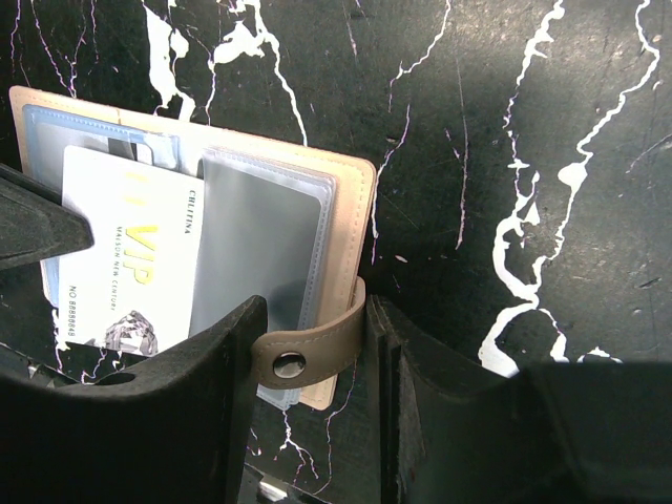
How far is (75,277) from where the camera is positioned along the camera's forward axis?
0.552 ft

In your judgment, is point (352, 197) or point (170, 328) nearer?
point (352, 197)

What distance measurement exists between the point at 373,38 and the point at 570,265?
9.1cm

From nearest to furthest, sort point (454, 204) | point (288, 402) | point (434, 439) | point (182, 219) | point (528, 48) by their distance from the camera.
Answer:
point (434, 439)
point (528, 48)
point (454, 204)
point (182, 219)
point (288, 402)

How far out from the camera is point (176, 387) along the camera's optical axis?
65 millimetres

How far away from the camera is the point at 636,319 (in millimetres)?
124

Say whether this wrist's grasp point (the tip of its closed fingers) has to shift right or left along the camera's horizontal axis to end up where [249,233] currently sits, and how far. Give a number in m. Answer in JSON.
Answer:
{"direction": "left", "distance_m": 0.024}

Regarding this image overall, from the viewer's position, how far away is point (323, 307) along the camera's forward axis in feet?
0.493

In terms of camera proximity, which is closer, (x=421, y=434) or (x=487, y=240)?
(x=421, y=434)

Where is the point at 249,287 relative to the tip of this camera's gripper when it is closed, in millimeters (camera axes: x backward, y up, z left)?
(-9, 5, 25)

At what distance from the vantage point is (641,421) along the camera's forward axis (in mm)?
31

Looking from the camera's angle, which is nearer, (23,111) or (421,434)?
(421,434)

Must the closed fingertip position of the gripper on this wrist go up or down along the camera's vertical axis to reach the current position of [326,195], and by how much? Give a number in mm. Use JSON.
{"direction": "up", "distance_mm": 37}

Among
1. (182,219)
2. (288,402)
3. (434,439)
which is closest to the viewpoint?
(434,439)

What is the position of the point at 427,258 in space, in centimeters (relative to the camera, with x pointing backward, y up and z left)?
(-14.0, -0.1, -3.1)

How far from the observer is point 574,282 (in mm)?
127

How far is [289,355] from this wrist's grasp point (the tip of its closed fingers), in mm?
32

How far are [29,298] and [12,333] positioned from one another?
37 mm

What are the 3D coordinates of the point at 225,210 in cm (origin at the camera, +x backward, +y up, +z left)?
(-15.2, 1.7, 4.1)

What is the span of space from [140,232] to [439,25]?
0.128 meters

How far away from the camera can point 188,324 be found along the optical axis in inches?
6.87

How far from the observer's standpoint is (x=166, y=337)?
0.585ft

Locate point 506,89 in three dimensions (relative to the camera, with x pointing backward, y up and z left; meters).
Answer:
(-0.115, 0.047, -0.048)

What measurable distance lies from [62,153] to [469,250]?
0.544ft

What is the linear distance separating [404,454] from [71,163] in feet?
0.499

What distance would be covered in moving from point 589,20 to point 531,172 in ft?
0.130

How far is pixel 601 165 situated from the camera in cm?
11.4
